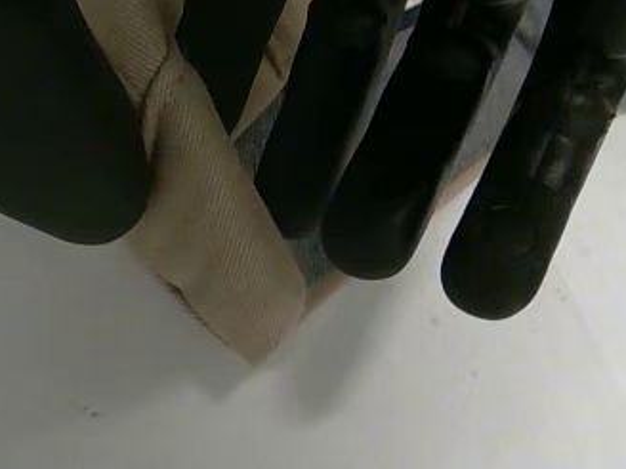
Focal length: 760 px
[INFO] pixel (350, 452) observed depth: 154 mm
[INFO] larger camera distance pixel (598, 399) or pixel (321, 334): Pixel (598, 399)
[INFO] lens-to-pixel (413, 275) distance: 182 mm
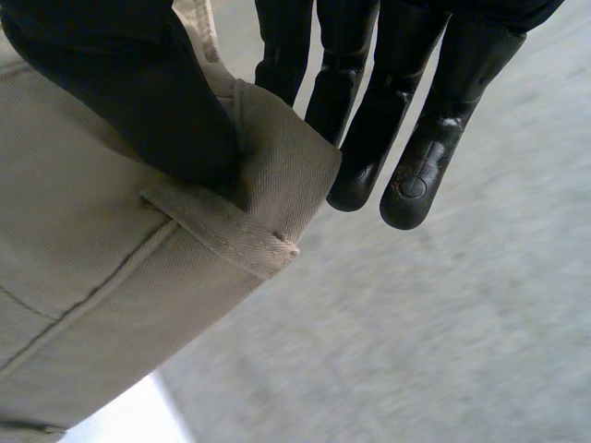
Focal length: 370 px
[INFO] pixel (538, 55) observed depth: 636 mm
[INFO] lens-to-pixel (486, 257) distance: 635 mm
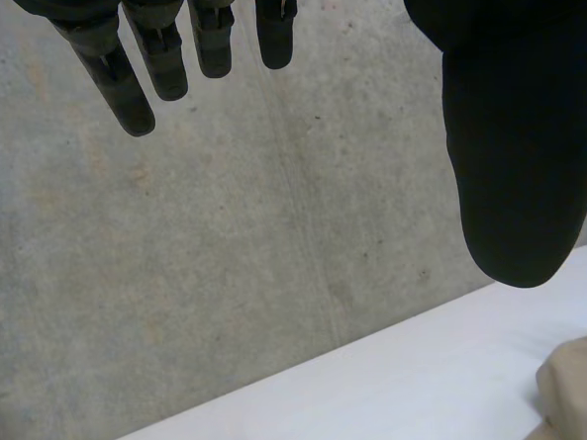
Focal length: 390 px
[INFO] pixel (219, 426) observed depth: 610 mm
[INFO] lens-to-pixel (20, 264) distance: 590 mm
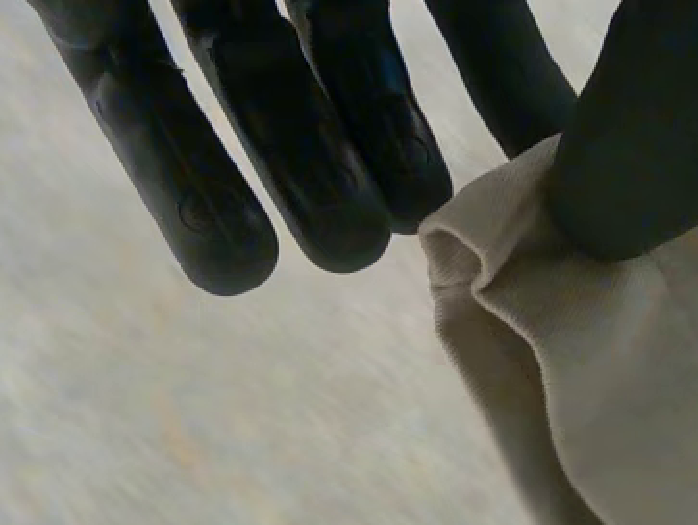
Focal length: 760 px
[INFO] pixel (95, 189) observed depth: 759 mm
[INFO] lens-to-pixel (295, 508) distance: 701 mm
